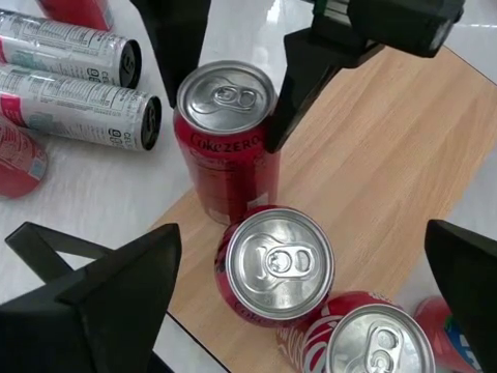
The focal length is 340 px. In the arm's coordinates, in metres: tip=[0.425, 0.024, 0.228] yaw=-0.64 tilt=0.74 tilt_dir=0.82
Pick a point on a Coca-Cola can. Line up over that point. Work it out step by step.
Coca-Cola can: pixel (274, 254)
Going straight down, the gripper lands at: (279, 269)
Gap right in the image ≈ -0.002 m
Gap up in the image ≈ 0.008 m
Image right, in the arm's axes = (cos(yaw), sin(yaw)) = (cos(-0.64), sin(-0.64)) = (0.802, -0.597)
Image up, in the arm's axes = (-sin(yaw), cos(yaw)) = (0.597, 0.802)
Move = gap right * image right + gap up * image up = -0.002 * (0.802, -0.597) + 0.008 * (0.597, 0.802) = (0.003, 0.008) m
New position = tip + move = (0.425, 0.024) + (0.003, 0.008) = (0.428, 0.032) m
Distance to move = sqrt(0.003^2 + 0.008^2) = 0.009 m
Lined up to begin with (within 0.02 m)? 0.009 < 0.02, so yes
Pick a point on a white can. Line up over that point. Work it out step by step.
White can: pixel (79, 109)
Going straight down, the gripper lands at: (279, 269)
Gap right in the image ≈ -0.166 m
Gap up in the image ≈ 0.149 m
Image right, in the arm's axes = (cos(yaw), sin(yaw)) = (cos(-0.64), sin(-0.64)) = (0.802, -0.597)
Image up, in the arm's axes = (-sin(yaw), cos(yaw)) = (0.597, 0.802)
Move = gap right * image right + gap up * image up = -0.166 * (0.802, -0.597) + 0.149 * (0.597, 0.802) = (-0.044, 0.219) m
New position = tip + move = (0.425, 0.024) + (-0.044, 0.219) = (0.381, 0.243) m
Distance to move = sqrt((-0.044)^2 + 0.219^2) = 0.223 m
Lined up to begin with (within 0.02 m)? 0.223 >= 0.02, so no
